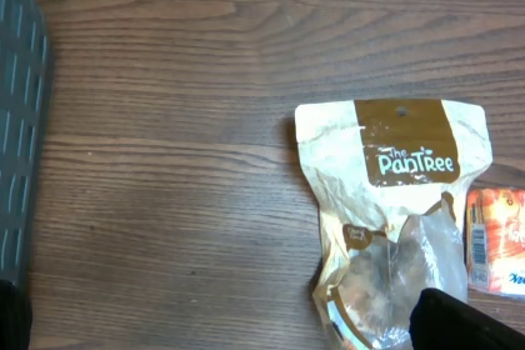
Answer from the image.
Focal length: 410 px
Input: What is the lateral distance, with direction, from the gripper tips to the orange packet at (513, 240)? [centimeters] Reply in plain English.
Output: 21.4 cm to the right or so.
Input: What is the lateral distance, with direction, from the gripper tips to the Pantree pouch at (394, 154)? [centimeters] Reply in plain English.
Output: 12.3 cm to the right or so.
Input: Teleop check — nudging the hand 10 cm forward, would it still be short of the Pantree pouch at (394, 154)?
Output: Yes.
Input: Would a 8 cm advance of the TCP along its approach vector fall short of the orange packet at (513, 240)?
Output: Yes.
